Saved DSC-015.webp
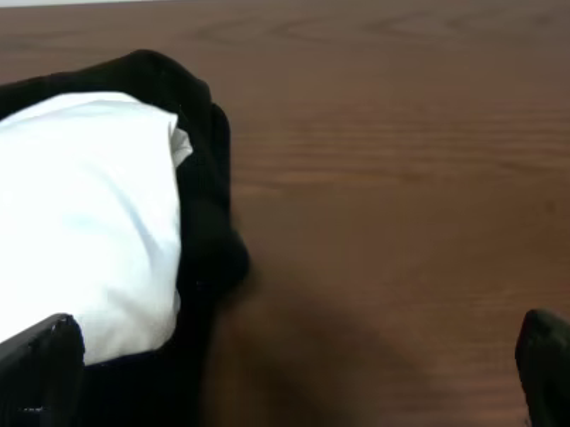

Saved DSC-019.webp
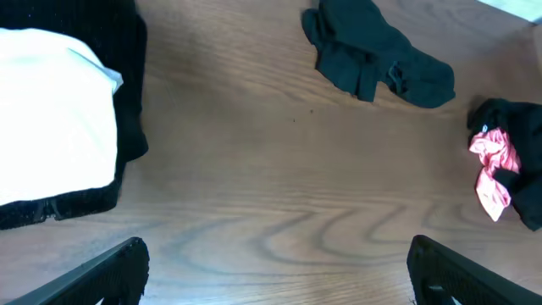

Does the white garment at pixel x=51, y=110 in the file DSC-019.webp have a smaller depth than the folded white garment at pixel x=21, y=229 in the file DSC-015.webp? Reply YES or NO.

NO

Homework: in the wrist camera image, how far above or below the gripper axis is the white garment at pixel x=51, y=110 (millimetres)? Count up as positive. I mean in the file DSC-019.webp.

4

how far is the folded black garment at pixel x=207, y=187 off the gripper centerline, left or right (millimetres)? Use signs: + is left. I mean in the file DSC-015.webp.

43

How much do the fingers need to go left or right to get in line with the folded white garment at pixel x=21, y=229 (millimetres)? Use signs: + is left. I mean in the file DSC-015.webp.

101

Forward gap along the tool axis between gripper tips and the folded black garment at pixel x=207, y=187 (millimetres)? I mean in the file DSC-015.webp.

140

